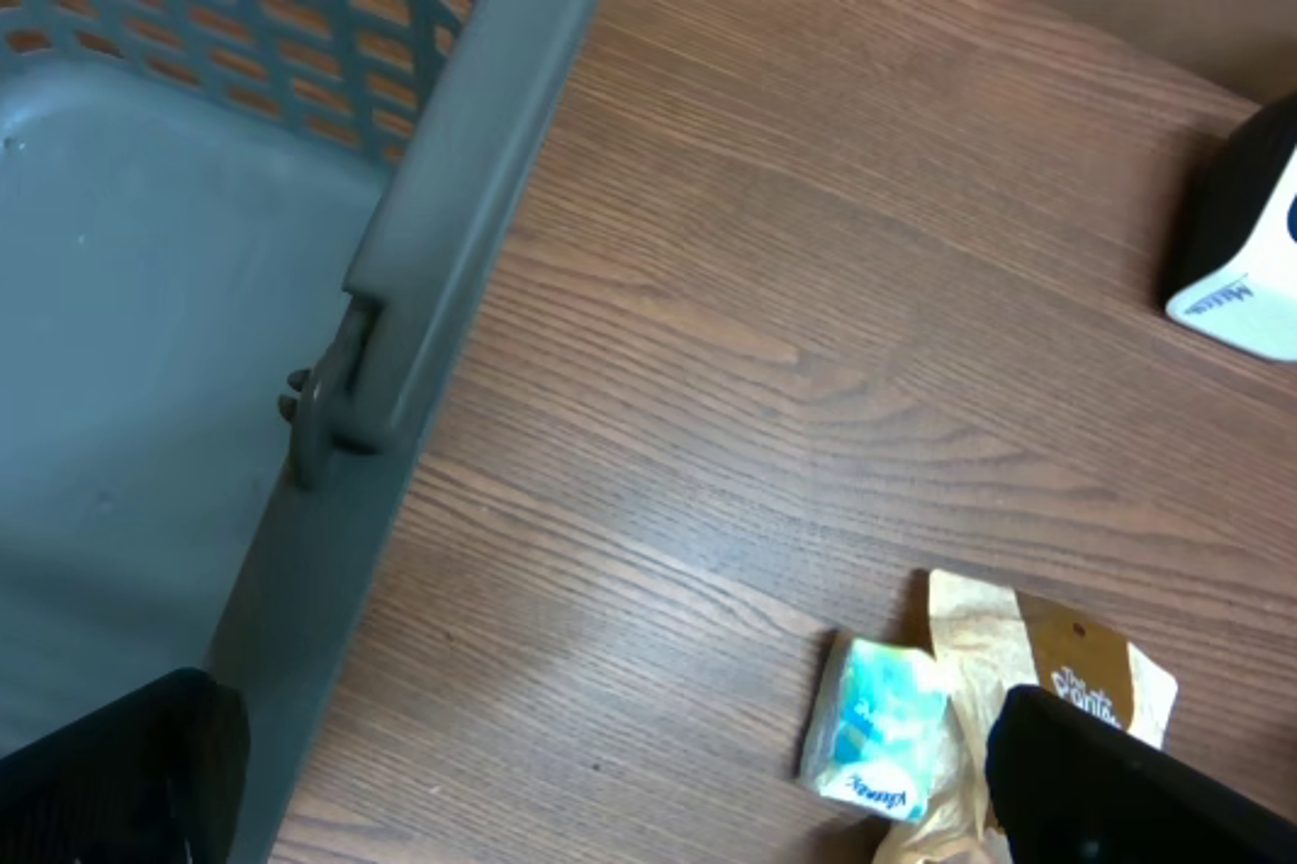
Operator: Measure the width of the teal packet from the image. Answer in centimeters. Leave out the unit.
Robot: 5.6
Operator: distance camera the teal packet
Answer in centimeters. Leave out the unit.
Robot: 35.0
Operator: How far from the camera would you say the grey basket is, in centimeters? Leave out the unit.
Robot: 34.8
